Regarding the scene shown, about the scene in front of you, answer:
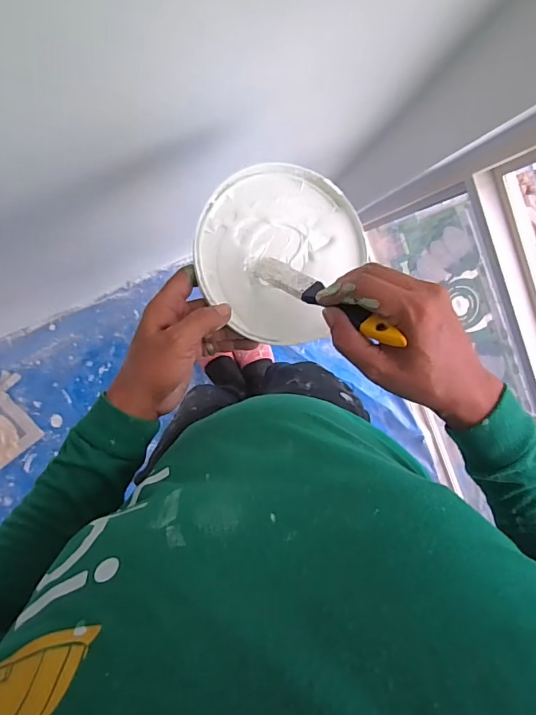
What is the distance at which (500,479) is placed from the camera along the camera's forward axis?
36.0 cm

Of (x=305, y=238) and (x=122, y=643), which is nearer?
(x=122, y=643)

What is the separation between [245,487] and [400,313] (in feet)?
0.54

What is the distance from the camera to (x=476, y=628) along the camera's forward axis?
19.2 cm

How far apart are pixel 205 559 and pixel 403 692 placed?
104mm

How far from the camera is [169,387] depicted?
0.41 metres

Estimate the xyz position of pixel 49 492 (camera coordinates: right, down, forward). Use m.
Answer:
(-0.185, 0.114, 0.396)

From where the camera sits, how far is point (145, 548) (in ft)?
0.79

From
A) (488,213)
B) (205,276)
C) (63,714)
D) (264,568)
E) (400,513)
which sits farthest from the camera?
(488,213)

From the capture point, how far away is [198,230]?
1.440ft

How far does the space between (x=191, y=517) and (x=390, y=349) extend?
191mm

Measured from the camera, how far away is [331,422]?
384 mm

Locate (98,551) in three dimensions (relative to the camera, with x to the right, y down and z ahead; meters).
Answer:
(-0.090, 0.103, 0.247)

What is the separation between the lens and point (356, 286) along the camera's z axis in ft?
1.15

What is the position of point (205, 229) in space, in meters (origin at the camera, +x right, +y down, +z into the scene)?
(-0.058, -0.120, 0.441)

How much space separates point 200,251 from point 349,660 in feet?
1.15

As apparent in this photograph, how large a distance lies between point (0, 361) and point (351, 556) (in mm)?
1741

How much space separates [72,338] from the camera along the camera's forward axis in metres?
1.69

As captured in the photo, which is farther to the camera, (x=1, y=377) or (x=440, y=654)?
(x=1, y=377)

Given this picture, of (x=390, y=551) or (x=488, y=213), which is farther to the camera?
(x=488, y=213)

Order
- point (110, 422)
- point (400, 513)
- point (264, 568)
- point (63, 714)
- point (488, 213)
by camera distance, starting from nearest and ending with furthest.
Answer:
point (63, 714), point (264, 568), point (400, 513), point (110, 422), point (488, 213)

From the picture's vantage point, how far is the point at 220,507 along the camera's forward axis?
267 millimetres

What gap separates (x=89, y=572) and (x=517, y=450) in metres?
0.30
